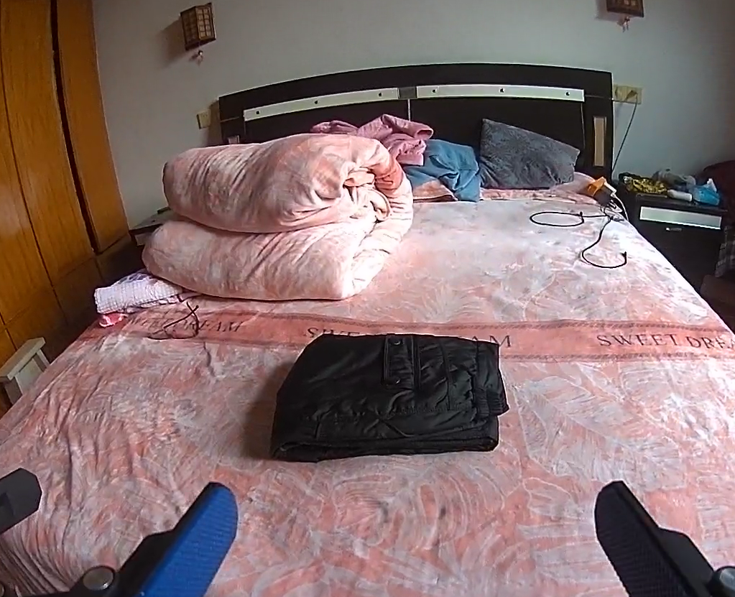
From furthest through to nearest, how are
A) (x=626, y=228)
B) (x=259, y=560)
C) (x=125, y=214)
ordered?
1. (x=125, y=214)
2. (x=626, y=228)
3. (x=259, y=560)

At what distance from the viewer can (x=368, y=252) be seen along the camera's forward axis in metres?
1.16

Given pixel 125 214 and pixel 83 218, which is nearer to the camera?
pixel 83 218

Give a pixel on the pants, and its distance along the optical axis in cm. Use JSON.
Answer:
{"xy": [390, 398], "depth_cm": 59.1}

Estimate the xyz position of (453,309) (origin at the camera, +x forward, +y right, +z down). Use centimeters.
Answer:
(94.7, 18.6, 2.4)

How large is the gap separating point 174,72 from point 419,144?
1.54 meters

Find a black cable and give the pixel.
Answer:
[583, 250]

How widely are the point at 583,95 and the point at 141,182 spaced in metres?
2.53

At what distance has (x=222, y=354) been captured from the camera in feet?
2.95

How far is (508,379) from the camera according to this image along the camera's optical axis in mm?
708

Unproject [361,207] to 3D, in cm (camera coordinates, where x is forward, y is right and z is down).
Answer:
(118.4, -1.8, -24.8)

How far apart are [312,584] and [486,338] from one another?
1.850 feet

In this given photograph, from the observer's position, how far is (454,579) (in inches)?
15.76

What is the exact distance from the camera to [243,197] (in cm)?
105.1

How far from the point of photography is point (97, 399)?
2.636ft

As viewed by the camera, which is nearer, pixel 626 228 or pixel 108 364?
pixel 108 364

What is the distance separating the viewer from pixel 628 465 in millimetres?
501

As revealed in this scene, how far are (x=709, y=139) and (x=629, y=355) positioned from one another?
1.94m

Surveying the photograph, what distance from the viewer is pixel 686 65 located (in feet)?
5.28
